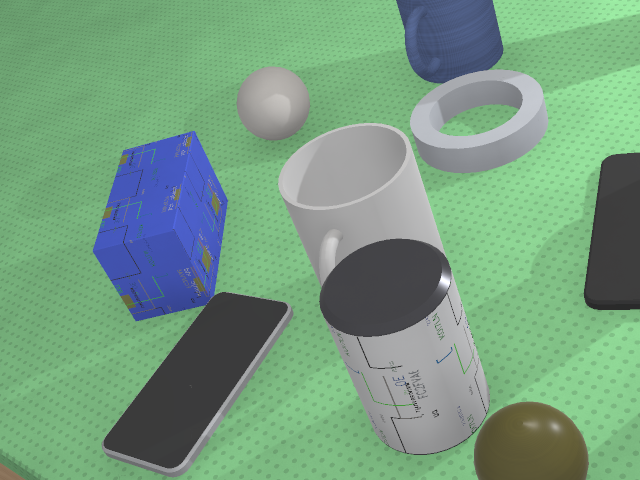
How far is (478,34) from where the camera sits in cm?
83.1

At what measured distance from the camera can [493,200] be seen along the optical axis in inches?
28.15

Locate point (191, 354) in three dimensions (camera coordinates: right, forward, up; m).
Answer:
(-0.091, 0.679, -0.081)

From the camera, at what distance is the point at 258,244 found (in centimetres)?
76.6

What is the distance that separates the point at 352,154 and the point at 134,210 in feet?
0.573

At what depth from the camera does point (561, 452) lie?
1.557ft

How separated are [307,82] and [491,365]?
1.419 feet

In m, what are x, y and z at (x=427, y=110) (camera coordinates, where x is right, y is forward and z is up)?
(0.088, 0.791, 0.106)

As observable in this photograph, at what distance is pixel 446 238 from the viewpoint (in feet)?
2.295

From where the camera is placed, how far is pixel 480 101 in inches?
31.95

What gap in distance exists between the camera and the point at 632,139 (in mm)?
718

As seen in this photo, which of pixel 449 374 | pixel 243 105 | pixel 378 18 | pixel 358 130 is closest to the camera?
pixel 449 374

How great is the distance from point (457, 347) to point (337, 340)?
6.5cm

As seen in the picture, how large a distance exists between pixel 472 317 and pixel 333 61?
1.334ft

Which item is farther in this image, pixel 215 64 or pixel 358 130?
pixel 215 64

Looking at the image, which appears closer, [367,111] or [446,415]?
[446,415]

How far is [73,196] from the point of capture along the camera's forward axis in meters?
0.917
